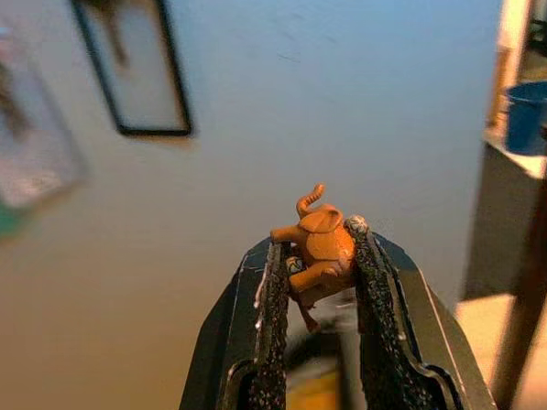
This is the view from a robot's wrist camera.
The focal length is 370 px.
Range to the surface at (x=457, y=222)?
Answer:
It's 33 cm away.
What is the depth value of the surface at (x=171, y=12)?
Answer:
Estimated at 23 cm.
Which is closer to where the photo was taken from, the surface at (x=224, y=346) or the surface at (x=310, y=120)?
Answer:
Looks like the surface at (x=224, y=346).
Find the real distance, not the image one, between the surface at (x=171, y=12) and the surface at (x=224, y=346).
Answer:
Best guess: 23 cm.
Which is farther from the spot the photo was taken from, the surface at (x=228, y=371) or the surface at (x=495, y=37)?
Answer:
The surface at (x=495, y=37) lies farther out.
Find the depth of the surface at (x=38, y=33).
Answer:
Its depth is about 24 cm.
